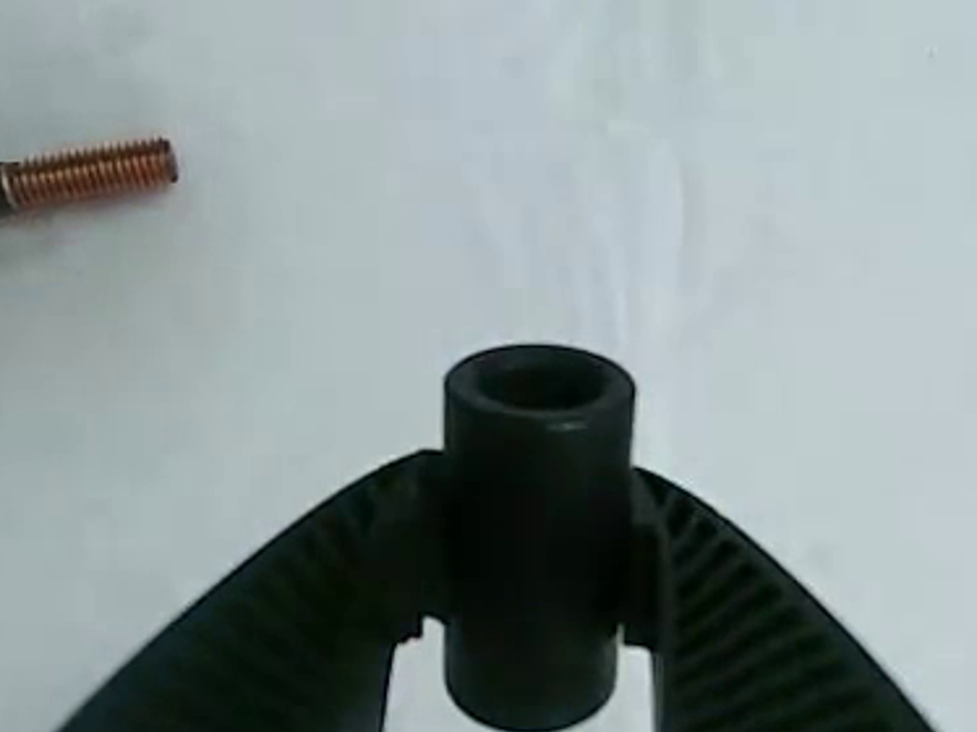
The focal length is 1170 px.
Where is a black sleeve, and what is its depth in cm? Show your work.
Position in the image: (536, 424)
Endpoints: (450, 539), (633, 539)
Size in the image = 633 - 450 = 183 px
Actual size ≈ 1.9 cm
Depth = focal length × actual size / size in the image = 1170 × 1.9 / 183 = 12.1 cm
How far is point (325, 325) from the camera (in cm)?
22.7
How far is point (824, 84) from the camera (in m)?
0.238
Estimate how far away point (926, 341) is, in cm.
24.0
